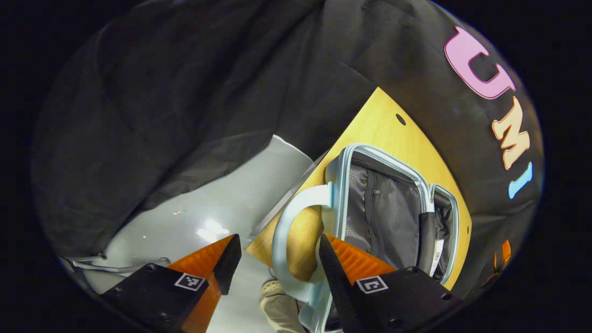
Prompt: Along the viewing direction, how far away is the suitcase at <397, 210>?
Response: 24.3 centimeters.

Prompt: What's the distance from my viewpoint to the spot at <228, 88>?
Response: 47.4 centimeters.

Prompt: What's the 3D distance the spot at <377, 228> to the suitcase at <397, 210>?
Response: 6.5 centimeters.

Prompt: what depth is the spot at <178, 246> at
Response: 66.4 centimeters.

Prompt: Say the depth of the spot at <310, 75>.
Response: 63.8 centimeters.

